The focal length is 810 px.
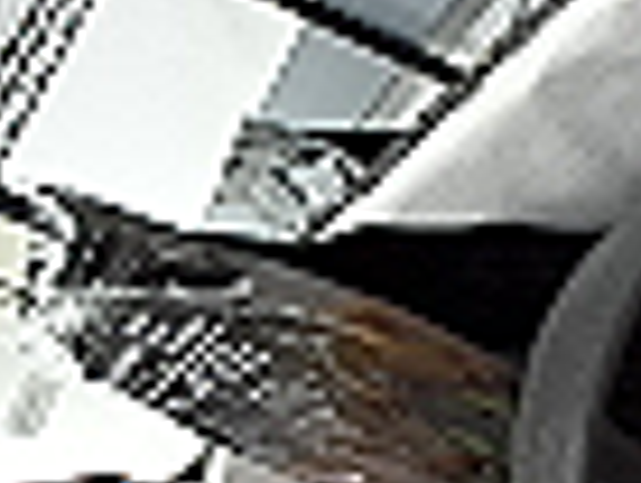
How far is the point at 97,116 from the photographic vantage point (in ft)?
4.229

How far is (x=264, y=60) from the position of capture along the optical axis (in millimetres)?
1032

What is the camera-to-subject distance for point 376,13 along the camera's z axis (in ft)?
2.782

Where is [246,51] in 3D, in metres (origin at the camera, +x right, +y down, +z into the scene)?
(-0.090, -0.238, 1.030)

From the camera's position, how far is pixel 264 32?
99.4 centimetres

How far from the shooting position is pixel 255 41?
3.318ft

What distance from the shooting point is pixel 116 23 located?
107.0 centimetres

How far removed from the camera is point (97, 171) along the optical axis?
4.770 ft

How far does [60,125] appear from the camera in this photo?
1.353 m

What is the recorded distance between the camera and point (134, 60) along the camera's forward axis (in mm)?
1123
